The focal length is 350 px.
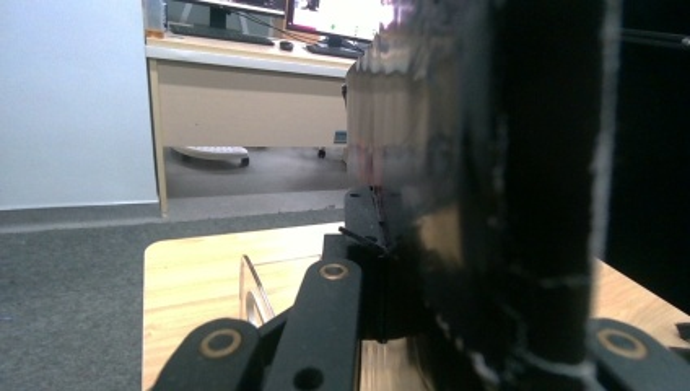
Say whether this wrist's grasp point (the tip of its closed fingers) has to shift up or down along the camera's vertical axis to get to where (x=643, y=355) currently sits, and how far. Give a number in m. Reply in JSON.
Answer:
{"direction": "down", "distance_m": 0.018}

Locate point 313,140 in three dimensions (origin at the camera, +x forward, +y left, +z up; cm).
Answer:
(172.0, 15.7, 26.6)

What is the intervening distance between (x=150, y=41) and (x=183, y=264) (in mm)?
1125

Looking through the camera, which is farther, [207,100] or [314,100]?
[314,100]

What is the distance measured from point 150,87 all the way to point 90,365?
0.94m

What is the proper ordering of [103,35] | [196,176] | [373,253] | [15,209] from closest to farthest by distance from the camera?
[373,253], [103,35], [15,209], [196,176]

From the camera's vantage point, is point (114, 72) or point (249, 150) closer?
point (114, 72)

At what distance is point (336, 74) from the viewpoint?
1579 mm

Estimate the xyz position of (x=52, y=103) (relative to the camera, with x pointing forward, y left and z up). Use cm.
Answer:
(122.0, 102.0, 32.1)

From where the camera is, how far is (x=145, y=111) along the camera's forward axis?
134.9 cm

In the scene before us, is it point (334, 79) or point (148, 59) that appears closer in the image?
point (148, 59)

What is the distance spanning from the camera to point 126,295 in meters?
1.16

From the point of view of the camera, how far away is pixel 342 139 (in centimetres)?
178.3

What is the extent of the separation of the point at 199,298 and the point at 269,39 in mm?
1564

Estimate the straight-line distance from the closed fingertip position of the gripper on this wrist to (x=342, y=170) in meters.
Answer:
2.25

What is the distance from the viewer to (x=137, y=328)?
3.477 ft

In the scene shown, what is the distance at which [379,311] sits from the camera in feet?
0.29

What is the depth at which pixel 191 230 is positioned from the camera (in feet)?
4.95

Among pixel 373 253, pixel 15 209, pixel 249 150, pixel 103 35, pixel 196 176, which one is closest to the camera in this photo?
pixel 373 253

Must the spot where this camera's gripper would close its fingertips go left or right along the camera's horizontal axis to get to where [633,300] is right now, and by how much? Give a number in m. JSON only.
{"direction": "right", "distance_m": 0.488}

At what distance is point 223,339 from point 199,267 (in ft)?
1.54

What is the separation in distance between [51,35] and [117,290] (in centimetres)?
85.7

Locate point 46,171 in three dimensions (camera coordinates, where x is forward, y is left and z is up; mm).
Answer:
(1315, 1124, 89)

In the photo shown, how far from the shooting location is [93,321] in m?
1.05

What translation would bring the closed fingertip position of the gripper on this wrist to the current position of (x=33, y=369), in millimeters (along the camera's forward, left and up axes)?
(789, 811, -437)

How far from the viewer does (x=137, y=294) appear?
116.7 centimetres

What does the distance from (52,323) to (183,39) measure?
105.8 cm
